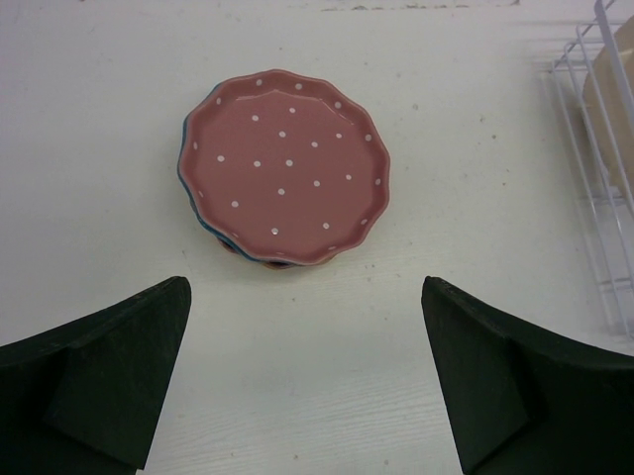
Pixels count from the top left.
How far from the camera would you say the point seen at (99, 147) is?
That's 40.4 centimeters.

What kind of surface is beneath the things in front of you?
They are on a flat, whitish surface with some small dark marks and scuffs.

How far do you reckon the point seen at (99, 147) is from pixel (293, 230)?
Estimated: 23.3 centimeters.

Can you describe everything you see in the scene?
A short stack of wavy-edged dishes sits on a pale surface, with a pink dotted one on top and a blue edge showing beneath it. A white wire basket holding something tan is partly visible on the right. My two dark gripper fingers reach in from the lower corners.

Is the pink plate seen at (286, 165) more in the foreground than pixel (474, 321)? Yes or no?
No.

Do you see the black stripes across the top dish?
The top dish has no black stripes; it is decorated with small white dots.

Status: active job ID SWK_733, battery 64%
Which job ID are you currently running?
SWK_733

